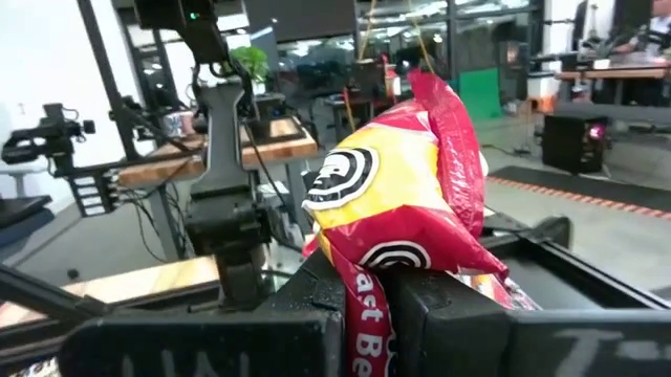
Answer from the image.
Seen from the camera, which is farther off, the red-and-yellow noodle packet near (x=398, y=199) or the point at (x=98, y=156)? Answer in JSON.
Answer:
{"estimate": "point at (x=98, y=156)"}
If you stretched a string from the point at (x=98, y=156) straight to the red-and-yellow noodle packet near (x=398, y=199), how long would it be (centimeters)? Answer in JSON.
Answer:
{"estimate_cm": 193.4}
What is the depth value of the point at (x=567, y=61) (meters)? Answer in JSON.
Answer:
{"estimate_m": 3.061}
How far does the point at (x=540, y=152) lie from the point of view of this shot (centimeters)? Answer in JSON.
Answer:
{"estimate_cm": 350.6}
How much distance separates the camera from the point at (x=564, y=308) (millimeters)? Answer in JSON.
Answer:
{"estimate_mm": 341}
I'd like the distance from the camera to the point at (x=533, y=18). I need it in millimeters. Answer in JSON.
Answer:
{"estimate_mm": 3866}
